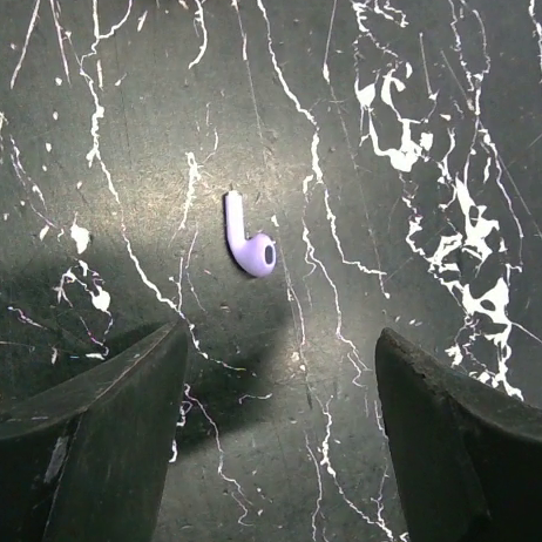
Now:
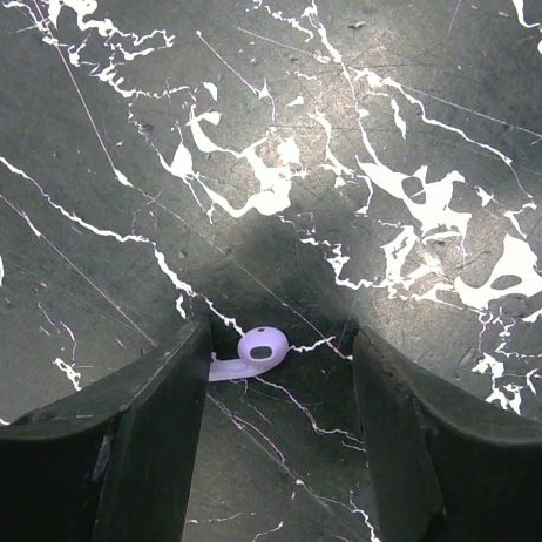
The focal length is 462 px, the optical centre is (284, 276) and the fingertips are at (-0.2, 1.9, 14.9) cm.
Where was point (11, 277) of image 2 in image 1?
[200, 69]
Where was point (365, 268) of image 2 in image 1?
[426, 240]
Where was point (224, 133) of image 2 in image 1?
[400, 99]
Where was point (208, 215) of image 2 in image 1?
[361, 138]
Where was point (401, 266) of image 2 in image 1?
[444, 256]
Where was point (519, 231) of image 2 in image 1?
[507, 280]
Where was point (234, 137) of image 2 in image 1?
[403, 107]
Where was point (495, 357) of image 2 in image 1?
[461, 350]
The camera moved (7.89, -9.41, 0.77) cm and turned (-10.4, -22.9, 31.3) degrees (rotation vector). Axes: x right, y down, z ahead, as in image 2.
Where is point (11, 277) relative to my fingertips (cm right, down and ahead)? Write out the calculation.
Same point in image 1: (200, 69)
Lens distortion: small
With the camera's turn undone = (200, 69) rotated by (10.4, 22.9, -31.3) degrees = (254, 3)
Disparity in y = 3 - 277 = -274 px
Pixels from centre = 3 - 276 = -273 px
Depth = (focal length * move down - pixels from centre * move ahead) / disparity = (462 * (-9.41) - (-273) * 0.77) / (-274) = (-4347.42 - (-210.21)) / (-274) = -4137.21 / (-274) = 15.1 cm
Right of the camera ≈ -9.1 cm
Down from the camera ≈ 0.0 cm
From the fingertips = (right, down, depth) - fingertips = (-9.1, 0.0, 15.1) - (-0.2, 1.9, 14.9) = (-8.9, -1.9, 0.2) cm
Between the fingers? no
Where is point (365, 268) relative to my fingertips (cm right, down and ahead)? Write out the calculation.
Same point in image 1: (426, 240)
Lens distortion: small
With the camera's turn undone = (426, 240) rotated by (10.4, 22.9, -31.3) degrees = (593, -11)
Disparity in y = -11 - 268 = -279 px
Pixels from centre = -11 - 276 = -287 px
Depth = (focal length * move down - pixels from centre * move ahead) / disparity = (462 * (-9.41) - (-287) * 0.77) / (-279) = (-4347.42 - (-220.99)) / (-279) = -4126.43 / (-279) = 14.8 cm
Right of the camera = (x - centre x) * depth / focal length = (365 - 284) * 14.8 / 462 = 2.6 cm
Down from the camera = (y - centre y) * depth / focal length = (268 - 276) * 14.8 / 462 = -0.3 cm
From the fingertips = (right, down, depth) - fingertips = (2.6, -0.3, 14.8) - (-0.2, 1.9, 14.9) = (2.8, -2.2, -0.1) cm
Between the fingers? no
